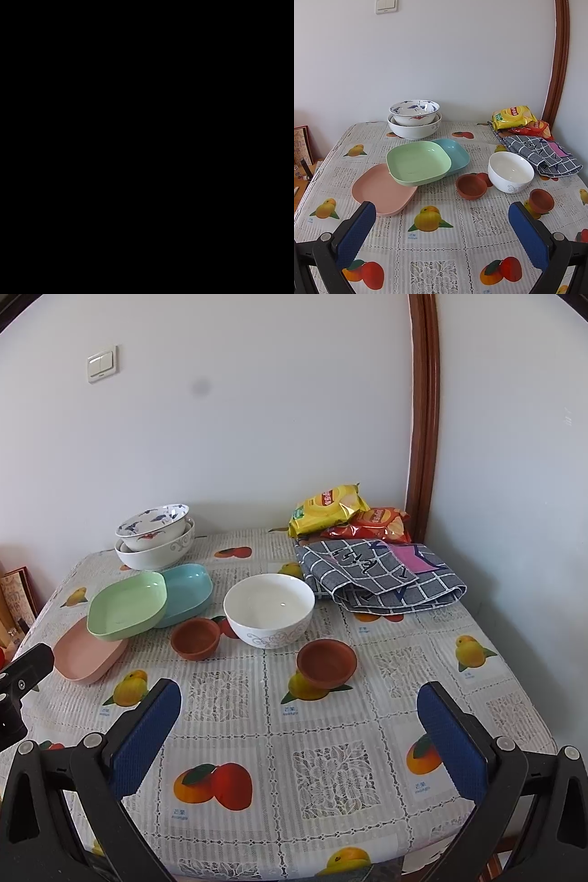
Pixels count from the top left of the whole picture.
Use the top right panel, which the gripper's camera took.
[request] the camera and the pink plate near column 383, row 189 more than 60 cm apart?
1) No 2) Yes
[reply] 1
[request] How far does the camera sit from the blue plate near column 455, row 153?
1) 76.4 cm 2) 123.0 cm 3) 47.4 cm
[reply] 3
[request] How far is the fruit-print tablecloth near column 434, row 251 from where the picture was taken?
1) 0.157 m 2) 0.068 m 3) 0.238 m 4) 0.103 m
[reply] 3
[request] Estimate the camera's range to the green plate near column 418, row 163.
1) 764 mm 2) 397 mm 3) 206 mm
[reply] 2
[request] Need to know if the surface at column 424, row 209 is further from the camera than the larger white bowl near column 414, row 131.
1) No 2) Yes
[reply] 1
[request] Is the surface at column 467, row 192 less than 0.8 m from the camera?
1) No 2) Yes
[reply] 2
